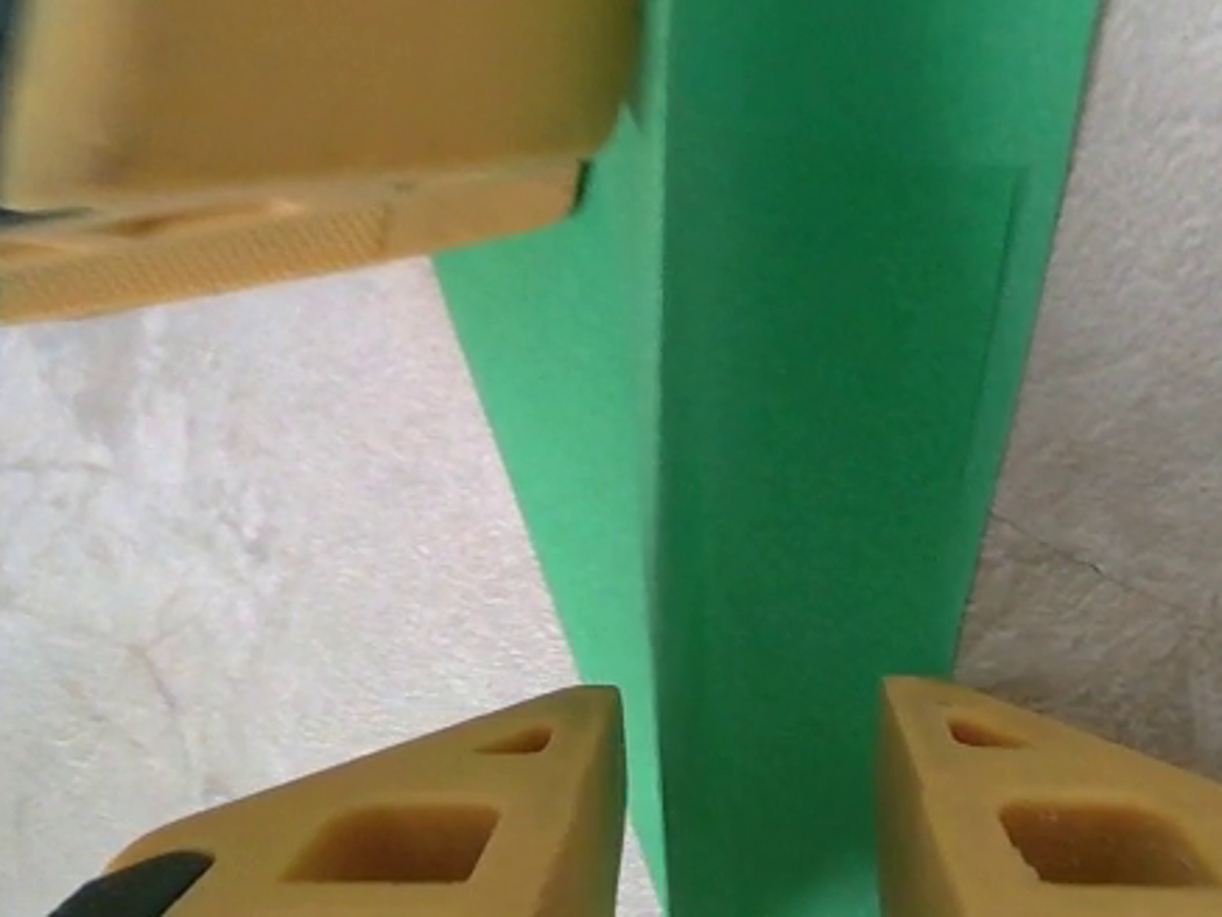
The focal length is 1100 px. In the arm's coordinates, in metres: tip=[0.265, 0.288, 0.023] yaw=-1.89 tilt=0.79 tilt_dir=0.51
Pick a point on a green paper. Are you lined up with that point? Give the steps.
Green paper: pixel (748, 367)
Going straight down, the gripper lands at: (814, 705)
Error right in the image: about -0.006 m
Error up in the image: about 0.031 m
Image right, in the arm's axes = (cos(yaw), sin(yaw)) = (cos(-1.89), sin(-1.89)) = (-0.314, -0.949)
Image up, in the arm's axes = (-sin(yaw), cos(yaw)) = (0.949, -0.314)
Move = error right * image right + error up * image up = -0.006 * (-0.314, -0.949) + 0.031 * (0.949, -0.314) = (0.031, -0.004) m
New position = tip + move = (0.265, 0.288) + (0.031, -0.004) = (0.296, 0.284) m
Length of the move = sqrt(0.031^2 + (-0.004)^2) = 0.031 m
Lined up (within 0.02 m)? 0.031 >= 0.02, so no
